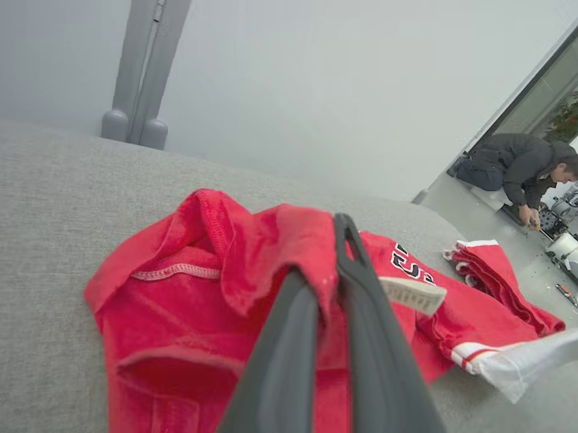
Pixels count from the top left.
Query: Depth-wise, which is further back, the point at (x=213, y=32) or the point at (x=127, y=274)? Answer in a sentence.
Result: Looking at the point at (x=213, y=32) and the point at (x=127, y=274), the one further back is the point at (x=213, y=32).
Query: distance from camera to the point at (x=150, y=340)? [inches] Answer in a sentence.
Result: The camera sees the point at (x=150, y=340) at a depth of 6.3 inches.
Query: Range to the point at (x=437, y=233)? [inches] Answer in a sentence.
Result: The point at (x=437, y=233) is at a depth of 19.7 inches.
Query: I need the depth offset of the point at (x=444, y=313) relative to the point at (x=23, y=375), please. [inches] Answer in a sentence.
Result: The point at (x=444, y=313) is farther from the camera than the point at (x=23, y=375) by 4.2 inches.
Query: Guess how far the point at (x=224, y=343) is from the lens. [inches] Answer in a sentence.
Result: In camera coordinates, the point at (x=224, y=343) has a depth of 6.8 inches.
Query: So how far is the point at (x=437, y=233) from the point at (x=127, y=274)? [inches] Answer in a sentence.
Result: Going straight from the point at (x=437, y=233) to the point at (x=127, y=274) covers 19.1 inches.
